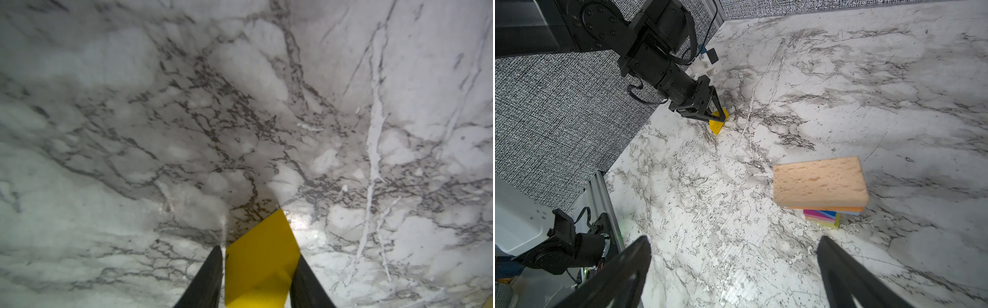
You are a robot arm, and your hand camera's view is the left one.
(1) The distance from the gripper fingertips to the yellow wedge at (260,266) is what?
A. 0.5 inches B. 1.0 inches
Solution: A
